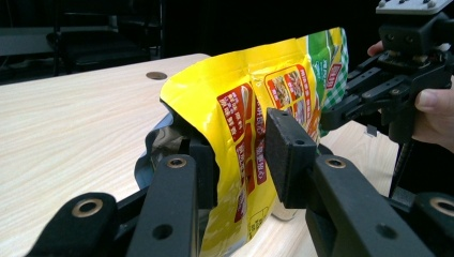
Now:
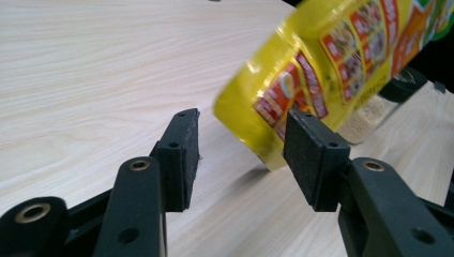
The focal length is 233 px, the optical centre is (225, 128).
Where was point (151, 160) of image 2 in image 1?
on the gripper
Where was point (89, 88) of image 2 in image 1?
[16, 217]
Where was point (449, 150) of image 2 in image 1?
hidden
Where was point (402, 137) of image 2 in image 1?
hidden
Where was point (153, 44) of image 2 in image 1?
[92, 145]
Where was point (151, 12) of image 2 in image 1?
[94, 106]
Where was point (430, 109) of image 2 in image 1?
[363, 157]
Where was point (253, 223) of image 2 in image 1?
out of view
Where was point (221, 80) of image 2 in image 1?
hidden
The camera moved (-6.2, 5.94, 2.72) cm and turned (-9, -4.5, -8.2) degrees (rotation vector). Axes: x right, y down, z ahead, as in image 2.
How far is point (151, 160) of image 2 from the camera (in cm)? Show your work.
In image 1: it moves with the camera, so can't triangulate
Depth by eye ≈ 7.6 cm
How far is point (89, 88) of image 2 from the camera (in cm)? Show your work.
In image 1: (16, 217)
Lens distortion: small
Without the rotation = (16, 217) rotated by (9, 4.5, 8.2) degrees = (46, 147)
Shift in y = 147 − 88 = 59 px
Pixels from centre = 147 − 128 = 19 px
Depth = (focal length × move down − pixels from centre × move ahead) ÷ shift = (233 × 5.94 − 19 × 2.72) ÷ 59 = (1384.02 − 51.68) ÷ 59 = 1332.34 ÷ 59 = 22.6 cm
